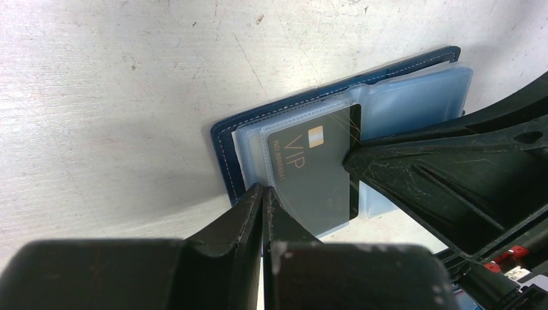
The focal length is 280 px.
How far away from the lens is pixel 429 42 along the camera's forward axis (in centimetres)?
16.1

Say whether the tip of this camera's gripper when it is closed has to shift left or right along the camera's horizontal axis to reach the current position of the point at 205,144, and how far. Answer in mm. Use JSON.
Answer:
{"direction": "left", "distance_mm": 26}

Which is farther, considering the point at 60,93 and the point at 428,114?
the point at 428,114

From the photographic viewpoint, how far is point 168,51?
10.5cm

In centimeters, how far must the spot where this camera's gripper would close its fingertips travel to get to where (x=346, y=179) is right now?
5.7

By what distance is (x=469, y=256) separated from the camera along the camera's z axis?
0.451 feet

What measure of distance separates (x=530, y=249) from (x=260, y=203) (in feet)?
0.440

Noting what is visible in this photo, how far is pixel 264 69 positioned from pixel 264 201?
5.9 cm

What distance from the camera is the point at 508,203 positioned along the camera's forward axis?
13.1 centimetres

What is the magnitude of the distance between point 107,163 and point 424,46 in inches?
6.99

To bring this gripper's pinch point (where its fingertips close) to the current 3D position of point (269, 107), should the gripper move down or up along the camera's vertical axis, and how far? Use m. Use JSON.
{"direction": "up", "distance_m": 0.042}

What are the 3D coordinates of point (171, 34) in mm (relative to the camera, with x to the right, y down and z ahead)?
(-37, -46, 102)

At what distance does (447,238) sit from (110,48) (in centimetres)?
17.3

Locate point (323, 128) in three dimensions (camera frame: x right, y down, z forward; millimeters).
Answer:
(27, -16, 149)

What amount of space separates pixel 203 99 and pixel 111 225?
76mm

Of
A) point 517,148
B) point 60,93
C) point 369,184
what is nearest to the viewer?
point 60,93

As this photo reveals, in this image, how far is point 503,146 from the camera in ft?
0.393

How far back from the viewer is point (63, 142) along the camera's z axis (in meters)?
0.105

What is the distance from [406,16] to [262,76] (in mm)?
85

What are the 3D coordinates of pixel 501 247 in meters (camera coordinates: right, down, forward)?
(0.110, 0.043, 0.133)

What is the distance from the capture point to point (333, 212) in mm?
184

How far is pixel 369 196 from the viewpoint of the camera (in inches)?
7.41

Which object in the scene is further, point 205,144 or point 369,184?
point 369,184

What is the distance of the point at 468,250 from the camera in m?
0.139

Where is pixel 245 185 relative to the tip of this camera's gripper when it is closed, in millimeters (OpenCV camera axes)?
(-10, -2, 3)

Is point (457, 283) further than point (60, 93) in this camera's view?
Yes

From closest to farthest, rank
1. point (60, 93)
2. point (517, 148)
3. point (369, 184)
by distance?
point (60, 93), point (517, 148), point (369, 184)
